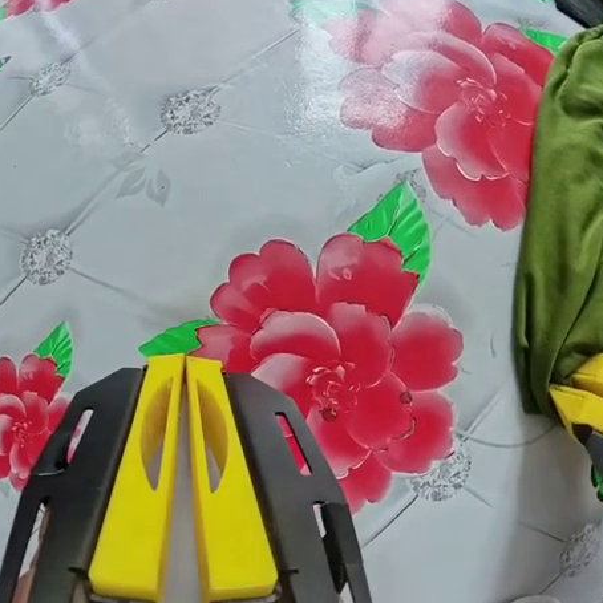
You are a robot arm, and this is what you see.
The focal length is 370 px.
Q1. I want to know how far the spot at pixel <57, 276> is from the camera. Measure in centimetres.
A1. 17.1 cm

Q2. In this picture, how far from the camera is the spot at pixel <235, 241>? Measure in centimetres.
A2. 18.2 cm

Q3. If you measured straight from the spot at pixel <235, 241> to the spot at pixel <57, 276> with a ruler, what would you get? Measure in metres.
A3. 0.098 m

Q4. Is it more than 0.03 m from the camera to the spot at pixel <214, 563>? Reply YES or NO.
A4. YES

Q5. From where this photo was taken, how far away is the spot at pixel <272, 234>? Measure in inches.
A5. 7.3 in

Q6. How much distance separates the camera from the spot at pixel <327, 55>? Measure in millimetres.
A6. 214 mm

